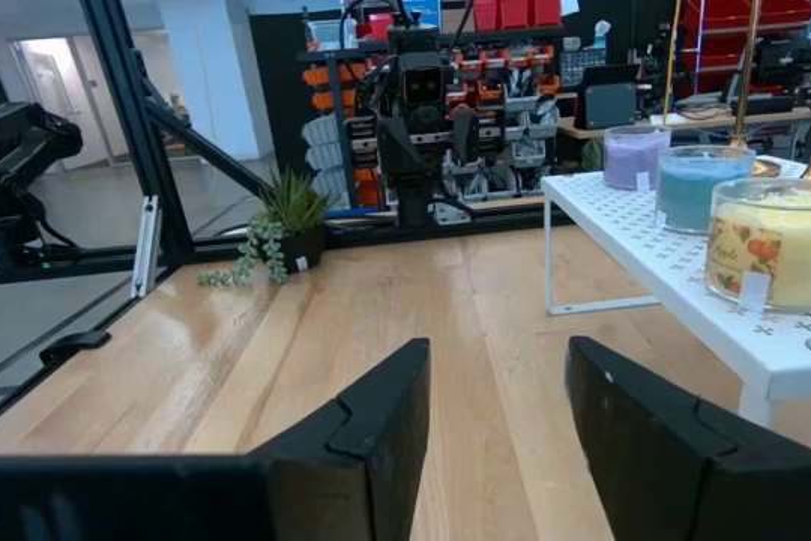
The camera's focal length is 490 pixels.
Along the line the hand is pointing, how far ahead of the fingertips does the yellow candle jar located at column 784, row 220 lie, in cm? 8.1 cm.
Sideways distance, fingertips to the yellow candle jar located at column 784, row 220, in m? 0.115 m to the right.
